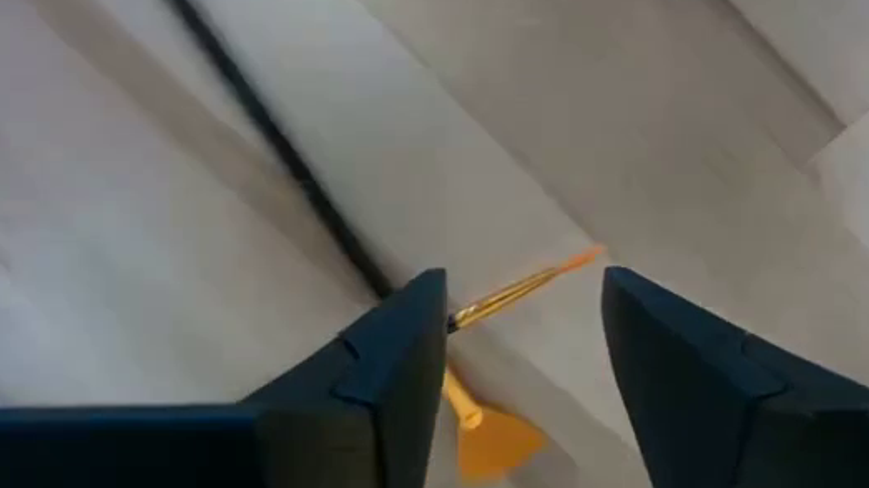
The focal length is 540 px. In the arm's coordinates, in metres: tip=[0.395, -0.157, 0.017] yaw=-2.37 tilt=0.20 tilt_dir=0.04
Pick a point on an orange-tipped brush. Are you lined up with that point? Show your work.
Orange-tipped brush: pixel (514, 299)
Going straight down, the gripper lands at: (543, 258)
Gap right in the picture ≈ -0.007 m
Gap up in the picture ≈ -0.011 m
Picture right, in the arm's axes = (cos(yaw), sin(yaw)) = (cos(-2.37), sin(-2.37)) = (-0.717, -0.697)
Picture up, in the arm's axes = (-sin(yaw), cos(yaw)) = (0.697, -0.717)
Move = gap right · picture right + gap up · picture up = -0.007 · (-0.717, -0.697) + (-0.011) · (0.697, -0.717) = (-0.003, 0.013) m
Target = tip + move = (0.395, -0.157) + (-0.003, 0.013) = (0.392, -0.144) m
Distance to move = √((-0.003)² + 0.013²) = 0.013 m
Lined up (within 0.02 m)? 0.013 < 0.02, so yes
